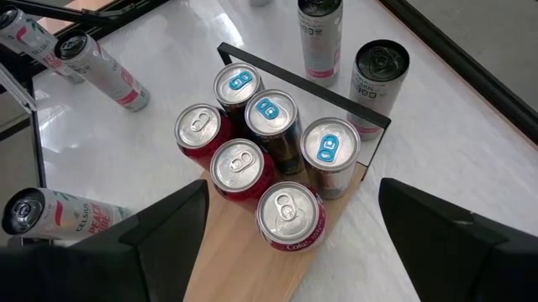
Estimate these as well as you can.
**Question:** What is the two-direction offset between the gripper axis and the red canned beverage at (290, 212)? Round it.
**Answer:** Aligning the claw with the red canned beverage at (290, 212) in gripper coordinates takes 0.01 meters to the right and 0.08 meters down.

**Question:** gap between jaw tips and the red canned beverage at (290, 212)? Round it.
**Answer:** The fingertips are 0.13 meters from the red canned beverage at (290, 212).

